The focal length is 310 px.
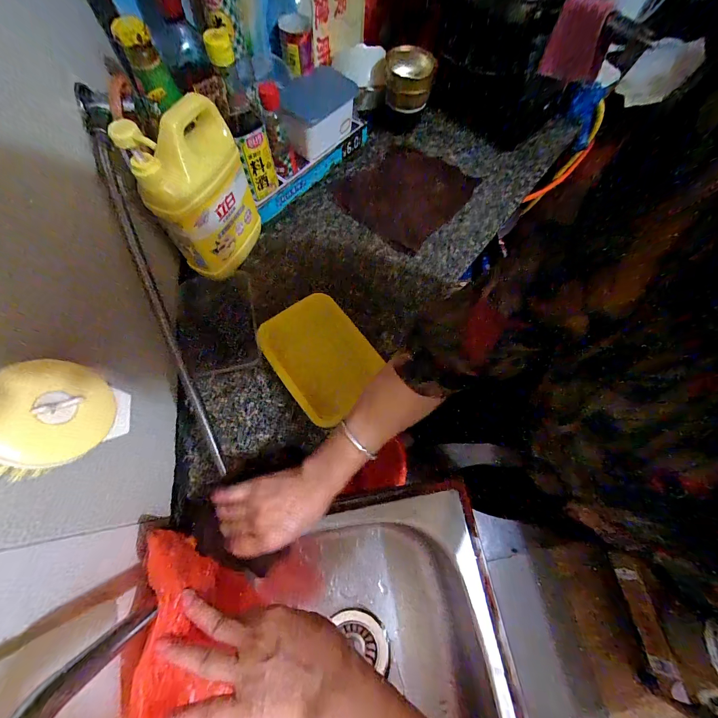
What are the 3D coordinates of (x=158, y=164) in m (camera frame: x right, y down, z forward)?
(-0.229, -0.222, 0.356)

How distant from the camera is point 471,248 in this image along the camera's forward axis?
1.991 feet

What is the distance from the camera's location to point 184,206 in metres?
0.401

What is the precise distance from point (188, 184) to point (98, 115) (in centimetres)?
10.2

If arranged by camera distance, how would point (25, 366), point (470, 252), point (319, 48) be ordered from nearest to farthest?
1. point (25, 366)
2. point (470, 252)
3. point (319, 48)

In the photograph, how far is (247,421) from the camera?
18.22 inches

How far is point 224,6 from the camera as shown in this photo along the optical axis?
1.426 feet

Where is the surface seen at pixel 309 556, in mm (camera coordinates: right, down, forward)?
(-81, 322, 507)

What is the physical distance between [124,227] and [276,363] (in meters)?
0.240

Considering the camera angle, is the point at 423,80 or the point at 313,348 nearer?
the point at 313,348

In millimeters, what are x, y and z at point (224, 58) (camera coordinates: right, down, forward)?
(-179, -399, 414)

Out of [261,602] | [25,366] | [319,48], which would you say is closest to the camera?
[25,366]

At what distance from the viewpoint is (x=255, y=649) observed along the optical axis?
264 mm

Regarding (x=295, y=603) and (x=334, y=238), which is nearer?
(x=295, y=603)

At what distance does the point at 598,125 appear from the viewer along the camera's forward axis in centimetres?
71.9

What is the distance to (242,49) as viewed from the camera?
0.491m

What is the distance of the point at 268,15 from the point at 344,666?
0.907m

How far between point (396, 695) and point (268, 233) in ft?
2.073

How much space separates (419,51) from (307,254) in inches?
19.04

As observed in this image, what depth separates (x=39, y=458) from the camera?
0.184 meters

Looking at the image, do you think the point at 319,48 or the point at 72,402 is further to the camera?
the point at 319,48

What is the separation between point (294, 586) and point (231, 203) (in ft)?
1.951

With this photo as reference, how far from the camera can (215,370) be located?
1.590ft
